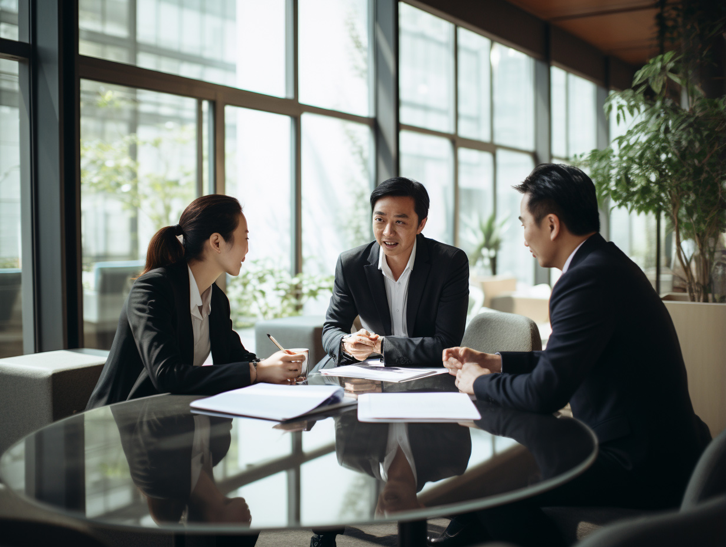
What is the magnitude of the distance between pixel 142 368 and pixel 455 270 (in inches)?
48.4

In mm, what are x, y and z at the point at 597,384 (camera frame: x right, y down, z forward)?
(558, 264, 1480)

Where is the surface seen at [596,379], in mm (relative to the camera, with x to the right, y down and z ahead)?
(556, 254, 1485)

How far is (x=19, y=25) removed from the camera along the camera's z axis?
330 cm

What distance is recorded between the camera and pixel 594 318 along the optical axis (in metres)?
1.41

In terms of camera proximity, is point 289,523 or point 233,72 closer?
point 289,523

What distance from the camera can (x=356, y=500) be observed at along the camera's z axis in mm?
935

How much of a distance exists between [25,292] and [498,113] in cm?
594

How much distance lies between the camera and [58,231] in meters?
3.25

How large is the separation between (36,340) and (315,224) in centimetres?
253

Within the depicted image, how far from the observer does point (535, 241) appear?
1.66 meters

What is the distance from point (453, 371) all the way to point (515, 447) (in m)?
0.64

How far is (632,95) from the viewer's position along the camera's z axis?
148 inches

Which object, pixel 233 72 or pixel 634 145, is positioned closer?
pixel 634 145

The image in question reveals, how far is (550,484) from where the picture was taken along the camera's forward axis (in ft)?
3.27

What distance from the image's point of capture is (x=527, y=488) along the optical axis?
38.4 inches

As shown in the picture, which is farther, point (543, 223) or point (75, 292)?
point (75, 292)

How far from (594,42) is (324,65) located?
5247mm

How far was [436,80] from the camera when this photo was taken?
6.71 m

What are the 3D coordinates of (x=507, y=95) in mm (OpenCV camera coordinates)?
(1824, -2240, 7848)

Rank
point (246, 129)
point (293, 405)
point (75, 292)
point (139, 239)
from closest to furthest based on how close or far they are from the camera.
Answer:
point (293, 405) → point (75, 292) → point (139, 239) → point (246, 129)

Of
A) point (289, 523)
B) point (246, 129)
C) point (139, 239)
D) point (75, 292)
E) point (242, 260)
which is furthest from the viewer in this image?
point (246, 129)

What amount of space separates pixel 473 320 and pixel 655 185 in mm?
1899
